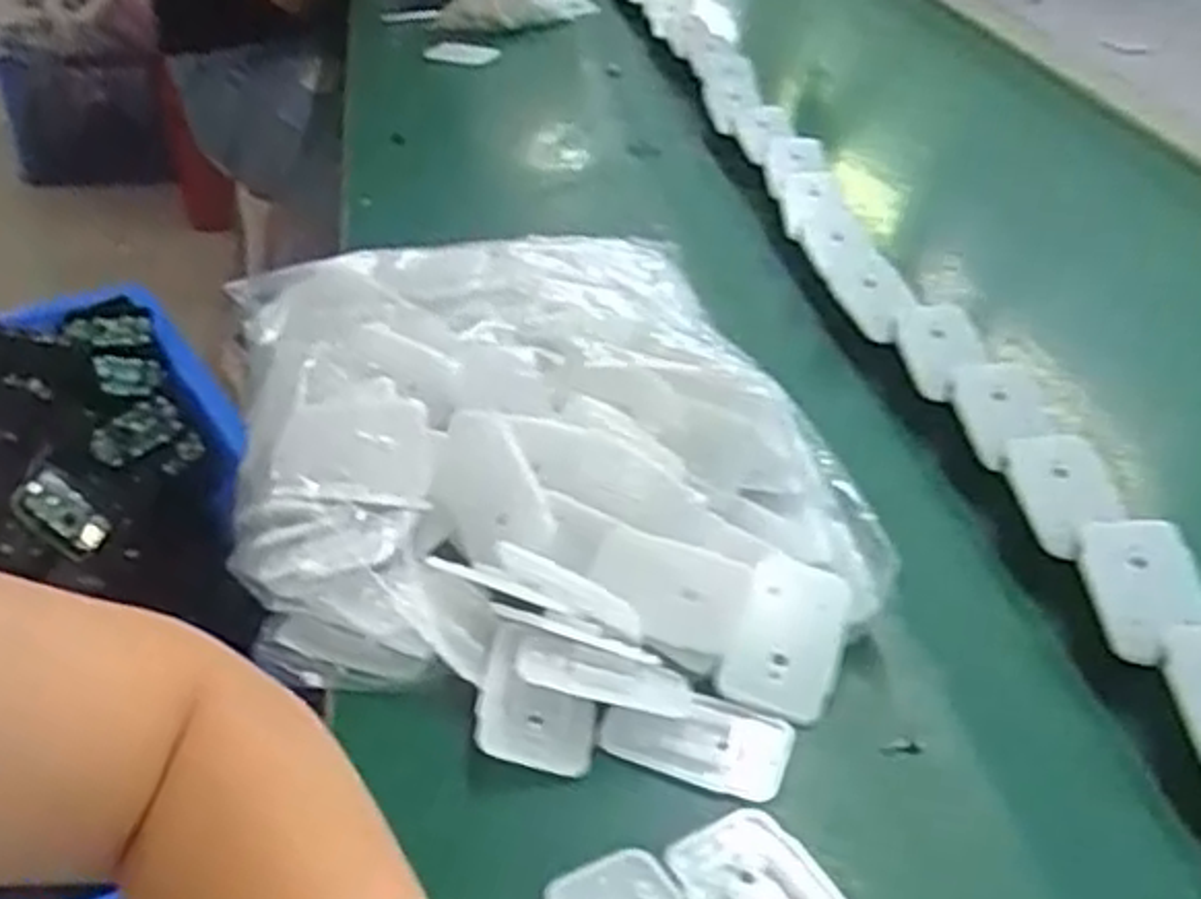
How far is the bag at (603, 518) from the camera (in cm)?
57.7
